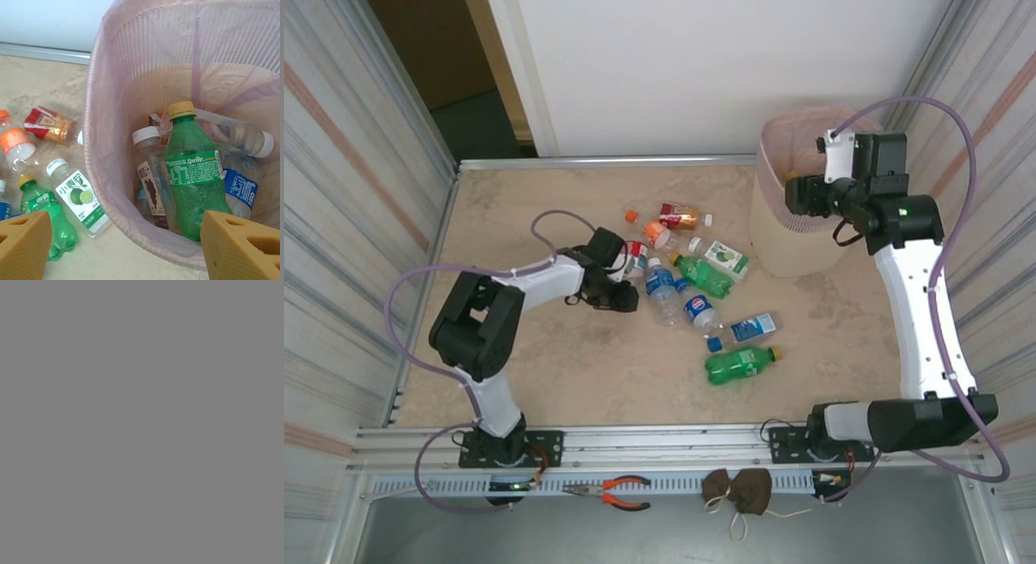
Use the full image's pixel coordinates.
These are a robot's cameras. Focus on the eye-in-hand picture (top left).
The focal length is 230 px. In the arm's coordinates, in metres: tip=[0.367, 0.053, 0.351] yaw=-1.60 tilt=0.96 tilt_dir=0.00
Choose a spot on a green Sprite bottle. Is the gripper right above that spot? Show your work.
Green Sprite bottle: at (196, 175)
Spot straight below the gripper: (129, 231)
Error right in the picture ≈ 0.067 m
Error up in the picture ≈ 0.064 m
Picture right, in the arm's axes = (cos(yaw), sin(yaw)) = (cos(-1.60), sin(-1.60)) = (-0.029, -1.000)
Picture up, in the arm's axes = (-sin(yaw), cos(yaw)) = (1.000, -0.029)
Move = error right × picture right + error up × picture up = 0.067 × (-0.029, -1.000) + 0.064 × (1.000, -0.029) = (0.062, -0.069) m
New position = tip + move = (0.367, 0.053) + (0.062, -0.069) = (0.429, -0.016) m
Distance to move = √(0.062² + (-0.069)²) = 0.093 m
Lined up (within 0.02 m)? 0.093 ≥ 0.02, so no
